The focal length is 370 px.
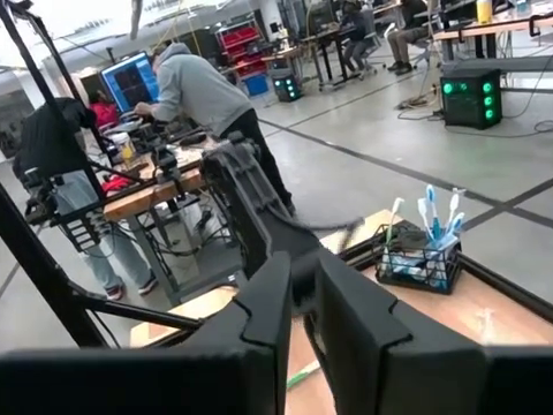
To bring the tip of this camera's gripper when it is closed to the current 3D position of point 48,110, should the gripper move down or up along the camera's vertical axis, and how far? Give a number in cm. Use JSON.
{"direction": "up", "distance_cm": 50.0}

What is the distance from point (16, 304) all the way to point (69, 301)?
9.590 feet

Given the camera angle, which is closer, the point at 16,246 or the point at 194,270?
the point at 16,246

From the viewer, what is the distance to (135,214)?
1.893 metres

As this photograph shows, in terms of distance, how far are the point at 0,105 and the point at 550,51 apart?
235.93 inches

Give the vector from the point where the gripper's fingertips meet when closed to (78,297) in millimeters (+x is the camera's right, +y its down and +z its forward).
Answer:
(-367, 146, 563)

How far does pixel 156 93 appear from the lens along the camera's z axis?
3084 mm

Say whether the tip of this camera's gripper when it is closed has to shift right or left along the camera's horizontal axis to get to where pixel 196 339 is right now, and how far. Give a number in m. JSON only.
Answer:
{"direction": "left", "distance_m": 0.022}

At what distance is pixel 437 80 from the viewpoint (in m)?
4.831

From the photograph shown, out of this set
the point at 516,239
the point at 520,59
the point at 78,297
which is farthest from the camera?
the point at 520,59

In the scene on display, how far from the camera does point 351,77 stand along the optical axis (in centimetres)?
650.3

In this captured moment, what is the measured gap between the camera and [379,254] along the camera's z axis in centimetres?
85.2

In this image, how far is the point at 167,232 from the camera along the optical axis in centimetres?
302.3

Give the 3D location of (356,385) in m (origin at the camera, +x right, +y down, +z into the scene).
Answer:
(0.016, 0.036, 0.077)

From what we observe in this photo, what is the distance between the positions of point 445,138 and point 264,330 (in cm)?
375.0

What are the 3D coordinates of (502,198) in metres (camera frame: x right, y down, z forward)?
(1.431, -0.055, 2.376)

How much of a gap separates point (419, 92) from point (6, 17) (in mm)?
4417

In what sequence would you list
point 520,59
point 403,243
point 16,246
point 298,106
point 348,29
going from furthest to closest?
point 298,106 → point 348,29 → point 520,59 → point 403,243 → point 16,246

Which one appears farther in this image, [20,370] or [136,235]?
[136,235]

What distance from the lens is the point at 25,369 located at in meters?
0.034

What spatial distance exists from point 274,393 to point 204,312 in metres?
0.867

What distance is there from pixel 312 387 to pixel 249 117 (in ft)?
6.253

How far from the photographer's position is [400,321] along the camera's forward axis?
0.067 m

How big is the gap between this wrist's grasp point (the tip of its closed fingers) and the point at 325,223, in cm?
267.4

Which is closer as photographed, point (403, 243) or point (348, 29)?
point (403, 243)

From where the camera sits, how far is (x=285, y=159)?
13.848 feet

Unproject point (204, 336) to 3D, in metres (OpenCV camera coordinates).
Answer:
(-0.012, 0.021, 0.061)
